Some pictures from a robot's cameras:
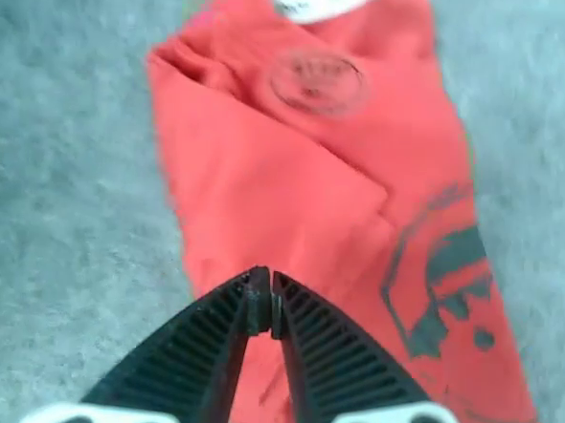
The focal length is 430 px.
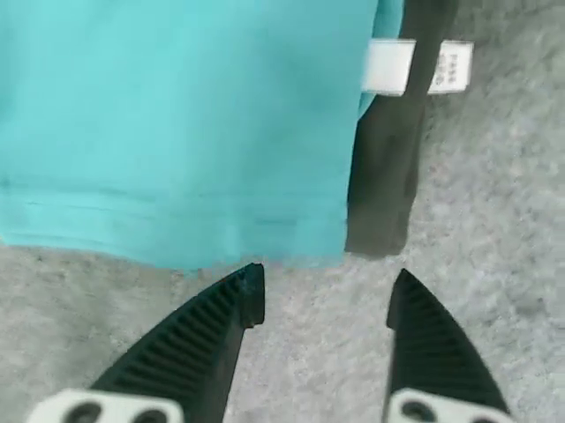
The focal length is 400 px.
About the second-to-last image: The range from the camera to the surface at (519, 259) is 199 mm.
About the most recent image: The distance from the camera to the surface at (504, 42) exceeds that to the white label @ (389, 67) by 28 mm.
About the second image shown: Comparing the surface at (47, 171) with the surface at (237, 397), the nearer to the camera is the surface at (47, 171).
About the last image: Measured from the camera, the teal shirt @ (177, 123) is 120 mm away.
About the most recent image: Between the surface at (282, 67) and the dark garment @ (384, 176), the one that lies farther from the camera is the dark garment @ (384, 176).
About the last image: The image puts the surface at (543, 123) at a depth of 155 mm.
